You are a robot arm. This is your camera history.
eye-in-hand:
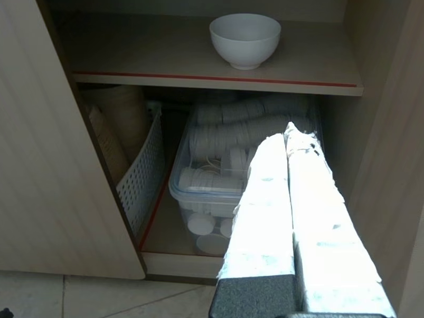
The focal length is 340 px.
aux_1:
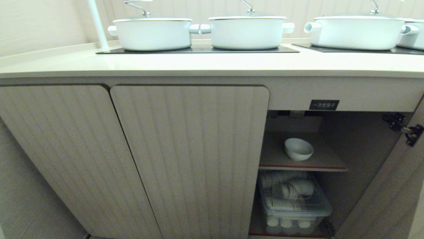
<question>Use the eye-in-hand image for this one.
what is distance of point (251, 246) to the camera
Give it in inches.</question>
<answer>3.2 inches</answer>
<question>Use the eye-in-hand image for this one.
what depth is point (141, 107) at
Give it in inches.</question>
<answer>33.1 inches</answer>
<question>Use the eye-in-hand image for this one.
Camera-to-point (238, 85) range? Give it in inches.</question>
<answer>21.3 inches</answer>
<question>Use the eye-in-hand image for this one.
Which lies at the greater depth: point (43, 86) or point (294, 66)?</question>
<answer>point (294, 66)</answer>
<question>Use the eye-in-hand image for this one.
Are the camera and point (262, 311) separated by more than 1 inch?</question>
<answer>yes</answer>
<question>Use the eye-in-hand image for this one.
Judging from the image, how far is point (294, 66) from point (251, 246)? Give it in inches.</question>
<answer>20.7 inches</answer>
